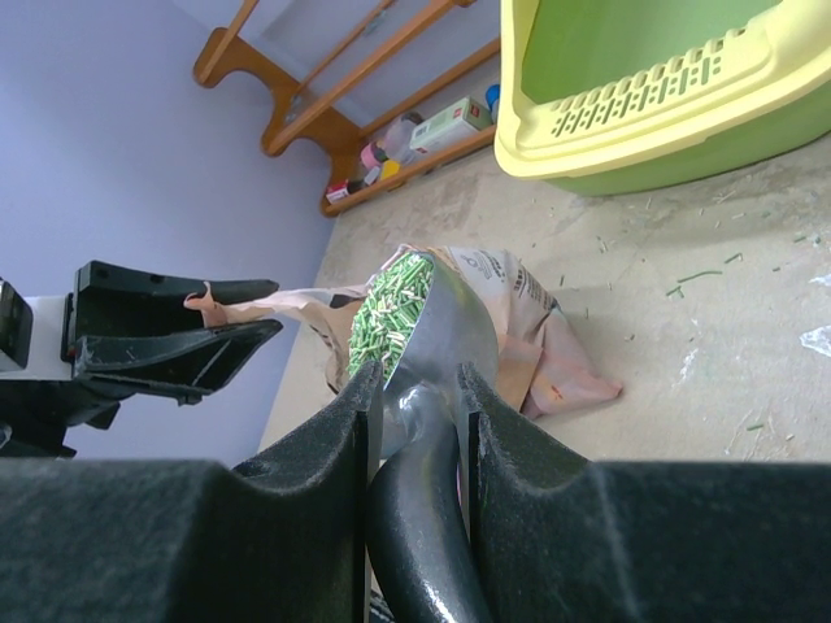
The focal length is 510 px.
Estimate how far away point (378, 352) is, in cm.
16.3
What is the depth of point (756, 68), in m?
0.276
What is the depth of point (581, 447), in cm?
38.2
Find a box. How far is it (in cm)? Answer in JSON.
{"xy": [465, 117], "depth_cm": 59.4}
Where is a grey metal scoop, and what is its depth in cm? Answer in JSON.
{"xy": [417, 537], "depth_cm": 9.1}
